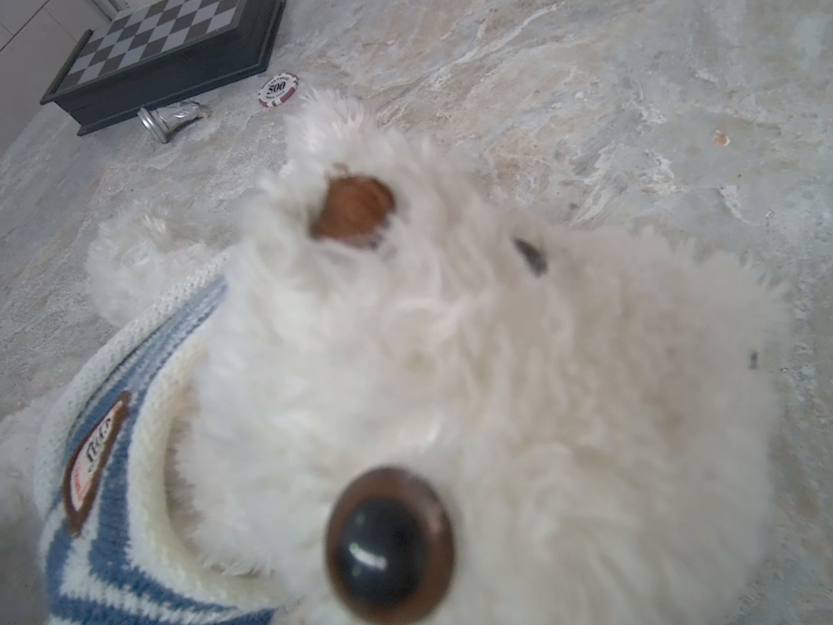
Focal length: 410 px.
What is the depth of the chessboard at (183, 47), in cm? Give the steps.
Actual span: about 25.5 cm
Edges: (56, 102), (284, 4)
Apparent span = sqrt((284 - 56)^2 + (102 - 4)^2) = 248 px
Distance from the camera = focal length * actual span / apparent span = 410 * 25.5 / 248 = 42.2 cm
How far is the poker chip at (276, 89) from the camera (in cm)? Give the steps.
Actual span: about 4.0 cm
Edges: (260, 103), (295, 75)
Apparent span = sqrt((295 - 260)^2 + (103 - 75)^2) = 45 px
Distance from the camera = focal length * actual span / apparent span = 410 * 4.0 / 45 = 36.4 cm
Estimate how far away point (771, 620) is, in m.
0.144
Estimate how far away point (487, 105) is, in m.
0.295
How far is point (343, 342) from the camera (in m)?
0.067
